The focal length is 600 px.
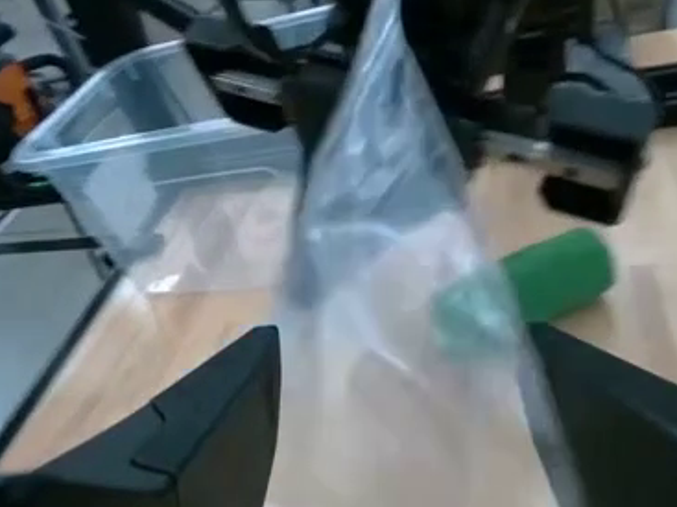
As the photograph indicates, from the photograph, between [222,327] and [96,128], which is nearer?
[222,327]

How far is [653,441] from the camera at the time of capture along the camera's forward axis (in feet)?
0.222

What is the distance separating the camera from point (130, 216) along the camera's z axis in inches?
17.07

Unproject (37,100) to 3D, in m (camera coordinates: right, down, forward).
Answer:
(-1.496, -0.762, 2.985)

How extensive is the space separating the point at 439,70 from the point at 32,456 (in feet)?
1.177

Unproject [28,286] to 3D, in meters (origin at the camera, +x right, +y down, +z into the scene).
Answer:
(-1.066, 0.115, 2.062)

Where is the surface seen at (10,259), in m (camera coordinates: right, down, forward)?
(-1.230, 0.021, 2.245)

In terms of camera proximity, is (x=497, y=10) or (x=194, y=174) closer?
(x=497, y=10)

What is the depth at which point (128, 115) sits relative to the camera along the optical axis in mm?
542

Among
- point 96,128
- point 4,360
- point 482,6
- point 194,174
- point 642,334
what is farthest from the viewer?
point 4,360

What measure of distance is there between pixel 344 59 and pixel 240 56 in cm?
5.3

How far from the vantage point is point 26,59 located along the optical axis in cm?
311.1

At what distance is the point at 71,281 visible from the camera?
2025mm

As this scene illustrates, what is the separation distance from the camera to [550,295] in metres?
0.348

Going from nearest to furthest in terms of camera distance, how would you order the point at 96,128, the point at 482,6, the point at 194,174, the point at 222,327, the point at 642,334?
the point at 482,6
the point at 642,334
the point at 194,174
the point at 222,327
the point at 96,128

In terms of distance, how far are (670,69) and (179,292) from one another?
46.3cm

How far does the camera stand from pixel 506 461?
30.5cm

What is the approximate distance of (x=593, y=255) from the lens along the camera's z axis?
351 mm

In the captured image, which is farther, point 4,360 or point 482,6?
point 4,360

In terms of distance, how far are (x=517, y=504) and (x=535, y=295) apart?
117mm

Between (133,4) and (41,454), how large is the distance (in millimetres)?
370

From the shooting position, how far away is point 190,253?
1.491ft

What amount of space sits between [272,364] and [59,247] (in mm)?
2345
